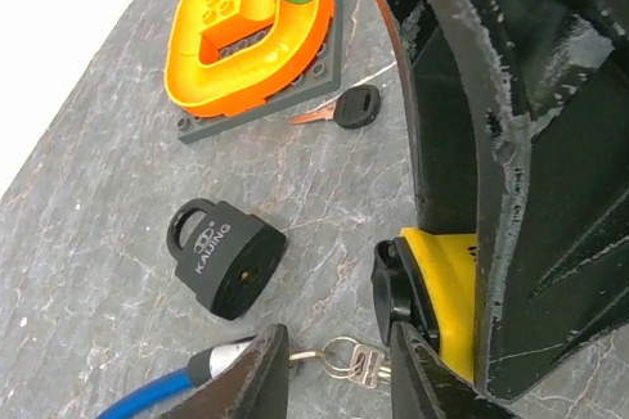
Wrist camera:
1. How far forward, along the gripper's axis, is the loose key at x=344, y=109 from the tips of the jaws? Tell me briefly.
Roughly 19 centimetres.
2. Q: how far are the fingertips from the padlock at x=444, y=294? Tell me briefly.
The fingertips are 3 centimetres from the padlock at x=444, y=294.
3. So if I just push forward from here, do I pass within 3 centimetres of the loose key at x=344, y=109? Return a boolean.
false
